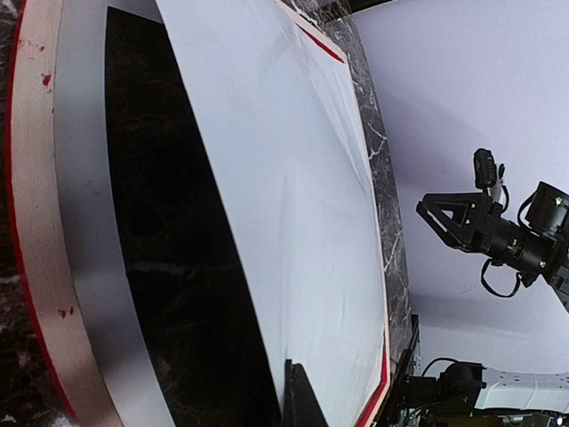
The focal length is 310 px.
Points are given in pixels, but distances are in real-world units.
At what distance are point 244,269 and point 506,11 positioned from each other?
2.276 ft

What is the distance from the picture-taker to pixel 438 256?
0.582 metres

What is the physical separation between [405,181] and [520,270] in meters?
0.315

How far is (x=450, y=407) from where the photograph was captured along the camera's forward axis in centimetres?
36.5

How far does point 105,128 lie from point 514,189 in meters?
0.651

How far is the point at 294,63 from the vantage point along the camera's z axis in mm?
238

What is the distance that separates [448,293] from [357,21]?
633 mm

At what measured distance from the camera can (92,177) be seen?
0.099m

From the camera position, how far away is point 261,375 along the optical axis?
0.578 ft

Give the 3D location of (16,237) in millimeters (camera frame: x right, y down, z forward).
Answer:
(-77, 7, 67)

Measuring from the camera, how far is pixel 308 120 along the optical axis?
244 mm

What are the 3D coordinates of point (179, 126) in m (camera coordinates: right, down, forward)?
(-0.049, -0.044, 0.145)

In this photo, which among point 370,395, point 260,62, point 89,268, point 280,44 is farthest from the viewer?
point 370,395

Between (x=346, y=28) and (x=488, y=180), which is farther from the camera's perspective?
(x=346, y=28)

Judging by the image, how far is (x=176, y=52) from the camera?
139mm

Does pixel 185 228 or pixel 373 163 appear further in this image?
pixel 373 163

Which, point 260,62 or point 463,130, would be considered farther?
point 463,130

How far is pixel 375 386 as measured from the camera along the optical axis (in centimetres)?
33.8

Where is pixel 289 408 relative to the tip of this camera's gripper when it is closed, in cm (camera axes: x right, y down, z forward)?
(0.1, -0.6, -2.7)

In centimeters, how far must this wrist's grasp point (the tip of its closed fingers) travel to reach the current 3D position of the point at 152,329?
6.4

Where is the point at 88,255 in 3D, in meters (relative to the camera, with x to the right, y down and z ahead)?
(-0.067, 0.015, 0.094)

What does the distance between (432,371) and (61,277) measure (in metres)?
0.780

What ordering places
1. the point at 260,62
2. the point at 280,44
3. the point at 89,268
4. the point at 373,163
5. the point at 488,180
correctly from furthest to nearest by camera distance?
the point at 373,163 > the point at 488,180 > the point at 280,44 > the point at 260,62 > the point at 89,268

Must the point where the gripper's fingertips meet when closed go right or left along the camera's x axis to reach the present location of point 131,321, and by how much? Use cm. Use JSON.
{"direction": "left", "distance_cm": 6.0}

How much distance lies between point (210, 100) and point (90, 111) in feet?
0.238

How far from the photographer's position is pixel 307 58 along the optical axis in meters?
0.260

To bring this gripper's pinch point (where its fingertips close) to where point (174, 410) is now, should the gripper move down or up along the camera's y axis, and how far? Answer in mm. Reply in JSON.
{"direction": "down", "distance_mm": 40}
